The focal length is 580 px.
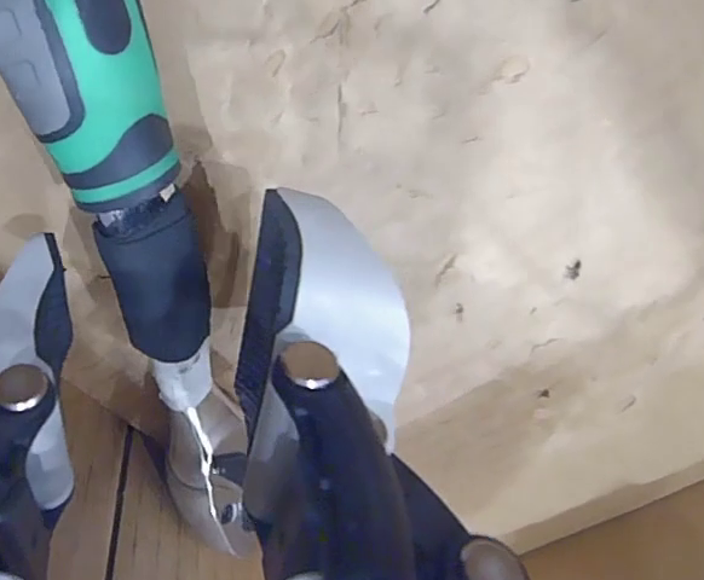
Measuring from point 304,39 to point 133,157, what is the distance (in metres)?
0.045

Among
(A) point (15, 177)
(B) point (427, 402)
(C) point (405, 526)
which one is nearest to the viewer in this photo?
(C) point (405, 526)

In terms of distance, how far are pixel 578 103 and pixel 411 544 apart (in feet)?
0.332

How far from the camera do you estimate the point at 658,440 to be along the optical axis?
21.7 centimetres

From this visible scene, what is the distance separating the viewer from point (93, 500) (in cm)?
15.8

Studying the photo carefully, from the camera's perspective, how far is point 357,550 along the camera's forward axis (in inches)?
2.91

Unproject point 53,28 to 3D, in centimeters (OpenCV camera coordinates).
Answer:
(-4.8, -4.2, 8.4)

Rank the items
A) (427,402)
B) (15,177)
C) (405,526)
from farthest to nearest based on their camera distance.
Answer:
(427,402)
(15,177)
(405,526)

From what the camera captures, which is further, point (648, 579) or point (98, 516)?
point (648, 579)

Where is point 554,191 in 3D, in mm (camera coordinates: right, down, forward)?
(46, -22, 154)

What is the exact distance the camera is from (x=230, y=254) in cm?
15.0

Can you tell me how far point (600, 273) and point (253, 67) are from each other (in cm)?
10.5

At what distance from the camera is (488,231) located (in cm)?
15.8

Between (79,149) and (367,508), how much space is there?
0.075m

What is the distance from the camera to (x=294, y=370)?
9.1cm

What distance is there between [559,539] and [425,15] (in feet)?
0.642

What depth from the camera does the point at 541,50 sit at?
0.131 metres

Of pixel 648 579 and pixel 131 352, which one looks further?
pixel 648 579

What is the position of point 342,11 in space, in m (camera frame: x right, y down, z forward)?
(-0.001, -0.055, 0.118)

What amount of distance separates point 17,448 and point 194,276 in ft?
0.187

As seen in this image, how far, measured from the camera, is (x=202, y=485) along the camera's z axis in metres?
0.163

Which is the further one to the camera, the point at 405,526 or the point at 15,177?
the point at 15,177

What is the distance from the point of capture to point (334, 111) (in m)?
0.131
